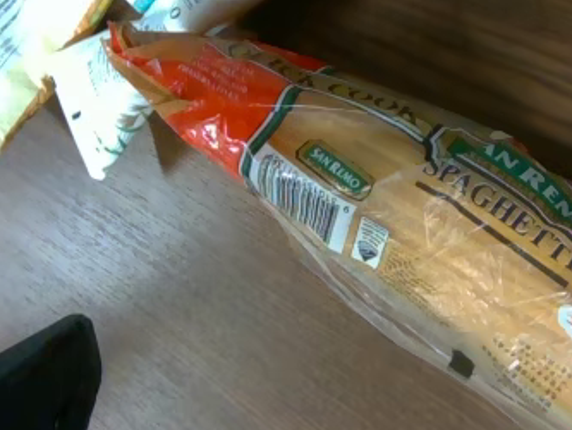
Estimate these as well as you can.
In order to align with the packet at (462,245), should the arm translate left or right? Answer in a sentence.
Compared with the jaws, the packet at (462,245) is off to the right.
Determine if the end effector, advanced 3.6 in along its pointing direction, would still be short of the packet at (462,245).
No
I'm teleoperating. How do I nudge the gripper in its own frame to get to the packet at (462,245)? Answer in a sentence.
The TCP reaches the packet at (462,245) after a tool-frame translation of 1.3 in to the right, 1.1 in down and 2.7 in forward.
